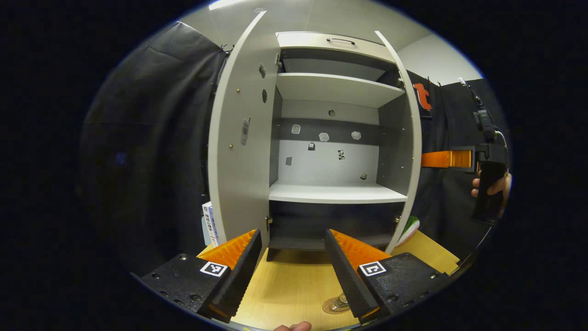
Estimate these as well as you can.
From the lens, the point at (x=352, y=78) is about 15.6 inches away.
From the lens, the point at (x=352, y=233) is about 18.8 inches away.
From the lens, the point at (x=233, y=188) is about 7.8 inches away.
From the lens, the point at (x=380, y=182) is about 23.7 inches away.
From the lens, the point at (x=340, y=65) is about 19.2 inches away.
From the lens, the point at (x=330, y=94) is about 21.2 inches away.
